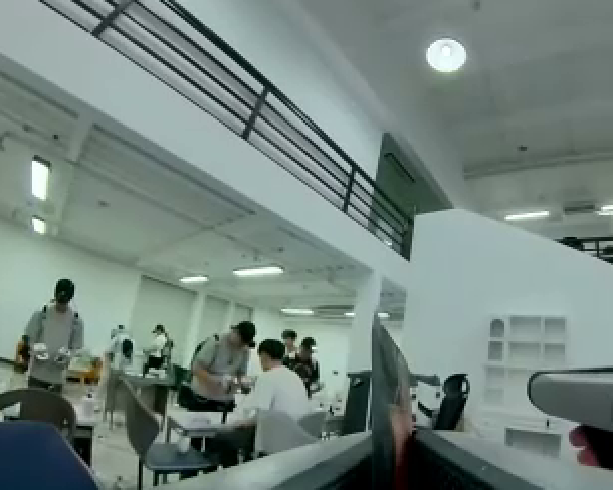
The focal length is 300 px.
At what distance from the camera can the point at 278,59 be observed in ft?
13.00

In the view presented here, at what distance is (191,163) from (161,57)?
3.764 ft

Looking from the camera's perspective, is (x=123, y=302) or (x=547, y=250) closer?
(x=547, y=250)

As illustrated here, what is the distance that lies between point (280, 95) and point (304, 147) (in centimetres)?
74.3

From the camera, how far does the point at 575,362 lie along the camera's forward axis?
2.64 metres

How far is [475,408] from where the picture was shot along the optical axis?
3024mm

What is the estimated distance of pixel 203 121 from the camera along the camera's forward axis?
284.9 cm

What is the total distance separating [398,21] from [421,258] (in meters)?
4.26

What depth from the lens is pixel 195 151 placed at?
2.79 metres

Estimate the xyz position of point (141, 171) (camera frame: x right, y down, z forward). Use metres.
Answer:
(-1.958, -0.871, 3.612)

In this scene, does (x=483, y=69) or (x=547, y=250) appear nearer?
(x=547, y=250)

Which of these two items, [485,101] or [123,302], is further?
[123,302]

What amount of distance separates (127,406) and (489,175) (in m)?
8.66

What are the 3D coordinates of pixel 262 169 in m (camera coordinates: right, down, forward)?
(-0.474, -0.786, 3.288)

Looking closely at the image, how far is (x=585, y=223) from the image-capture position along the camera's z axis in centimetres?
726.7

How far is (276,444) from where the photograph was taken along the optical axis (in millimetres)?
1767

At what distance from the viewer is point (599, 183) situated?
5699 mm
